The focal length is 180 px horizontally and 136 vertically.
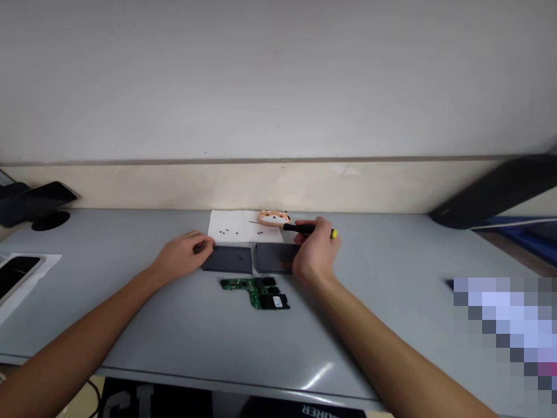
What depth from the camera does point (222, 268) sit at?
338mm

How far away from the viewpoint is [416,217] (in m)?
0.594

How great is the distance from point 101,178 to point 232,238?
362 millimetres

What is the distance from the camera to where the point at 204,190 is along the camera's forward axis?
0.395 meters

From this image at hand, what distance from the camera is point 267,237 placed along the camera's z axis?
430 mm

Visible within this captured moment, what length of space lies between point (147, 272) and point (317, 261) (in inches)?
10.72

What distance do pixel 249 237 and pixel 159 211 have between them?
261 millimetres

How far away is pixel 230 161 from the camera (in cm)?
36.4

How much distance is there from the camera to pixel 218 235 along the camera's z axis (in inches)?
15.71

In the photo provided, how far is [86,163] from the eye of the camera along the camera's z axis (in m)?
0.279

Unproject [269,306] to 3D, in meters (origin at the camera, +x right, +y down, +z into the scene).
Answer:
(-0.015, 0.202, 0.306)

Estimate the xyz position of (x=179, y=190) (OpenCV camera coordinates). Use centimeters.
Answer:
(-22.4, -5.6, 38.2)

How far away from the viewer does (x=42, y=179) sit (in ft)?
0.882

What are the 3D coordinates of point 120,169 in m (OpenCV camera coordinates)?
(-0.335, -0.115, 0.306)

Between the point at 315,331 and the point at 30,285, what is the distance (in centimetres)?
50.6

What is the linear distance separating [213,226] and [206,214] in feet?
0.177

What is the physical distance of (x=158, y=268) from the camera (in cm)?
26.6
